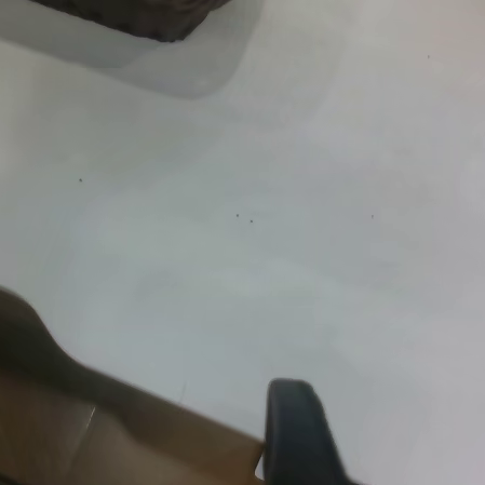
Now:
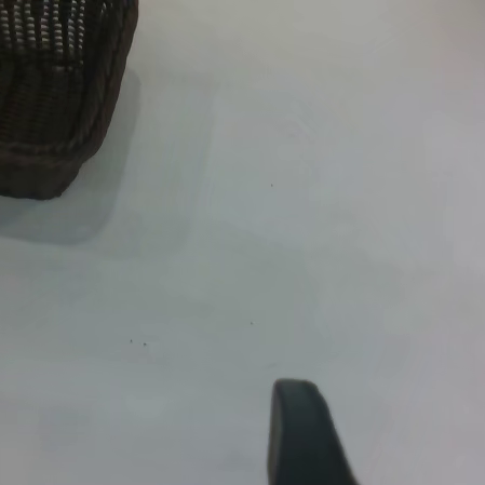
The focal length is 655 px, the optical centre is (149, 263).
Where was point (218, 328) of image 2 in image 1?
[332, 217]
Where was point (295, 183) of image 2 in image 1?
[458, 59]
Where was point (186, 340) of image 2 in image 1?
[294, 224]
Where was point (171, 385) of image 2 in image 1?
[269, 268]
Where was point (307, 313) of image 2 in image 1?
[436, 215]
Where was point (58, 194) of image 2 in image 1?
[182, 38]
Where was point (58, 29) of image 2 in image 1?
out of view
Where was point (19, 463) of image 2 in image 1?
[106, 319]
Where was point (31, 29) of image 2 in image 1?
out of view
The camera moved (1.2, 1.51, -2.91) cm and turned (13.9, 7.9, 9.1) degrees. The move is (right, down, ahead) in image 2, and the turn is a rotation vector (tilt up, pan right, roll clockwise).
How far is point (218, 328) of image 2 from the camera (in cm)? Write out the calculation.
Match in image 1: (332, 217)
Lens distortion: small
Without the rotation = (332, 217) rotated by (-13.9, -7.9, -9.1) degrees = (242, 355)
Disparity in y = 355 - 328 = 27 px
Pixels from centre = 355 - 263 = 92 px
Depth = (focal length × move down - pixels from centre × move ahead) / disparity = (655 × 1.51 - 92 × (-2.91)) / 27 = (989.05 - (-267.72)) / 27 = 1256.77 / 27 = 46.5 cm
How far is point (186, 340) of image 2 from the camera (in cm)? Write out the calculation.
Match in image 1: (294, 224)
Lens distortion: small
Without the rotation = (294, 224) rotated by (-13.9, -7.9, -9.1) degrees = (207, 368)
Disparity in y = 368 - 340 = 28 px
Pixels from centre = 368 - 263 = 105 px
Depth = (focal length × move down - pixels from centre × move ahead) / disparity = (655 × 1.51 - 105 × (-2.91)) / 28 = (989.05 - (-305.55)) / 28 = 1294.6 / 28 = 46.2 cm
